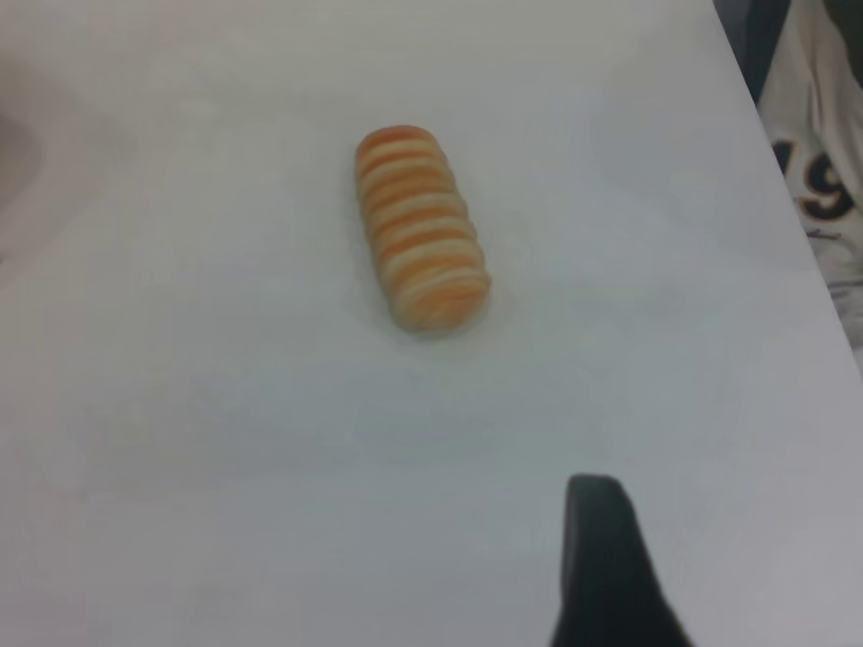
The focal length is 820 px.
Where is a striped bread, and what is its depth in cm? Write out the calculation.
Location: (429, 262)
Edges: (371, 243), (467, 213)
Apparent span = √((467 − 371)² + (243 − 213)²) = 101 px
Actual span ≈ 6.1 cm
Depth = focal length × actual span ÷ apparent span = 820 × 6.1 ÷ 101 = 49.5 cm
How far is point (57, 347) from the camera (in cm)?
47.4
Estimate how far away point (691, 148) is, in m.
0.571
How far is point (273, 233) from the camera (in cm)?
52.2
